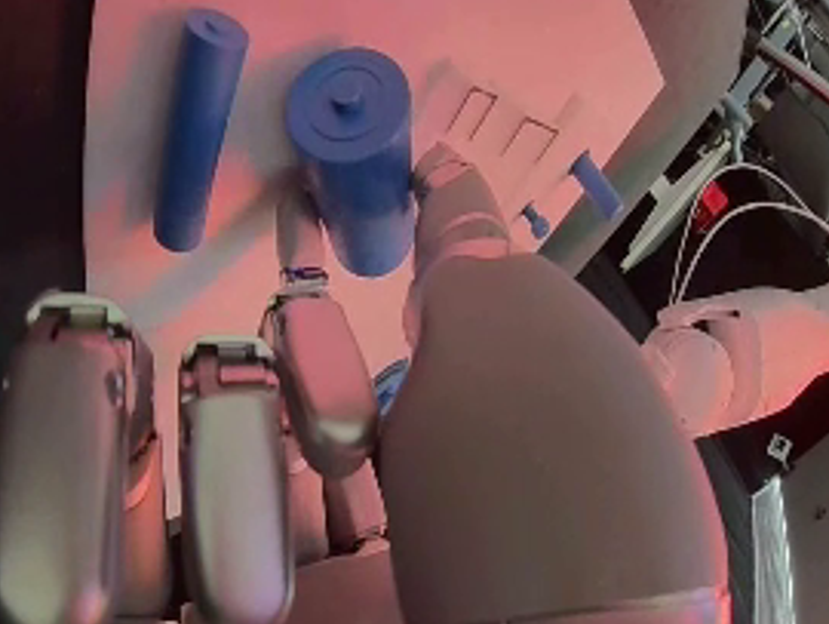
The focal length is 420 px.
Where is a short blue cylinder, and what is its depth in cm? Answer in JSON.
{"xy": [210, 56], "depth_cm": 7.2}
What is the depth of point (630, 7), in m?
0.180
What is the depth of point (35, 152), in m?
0.073
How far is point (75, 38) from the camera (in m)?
0.065
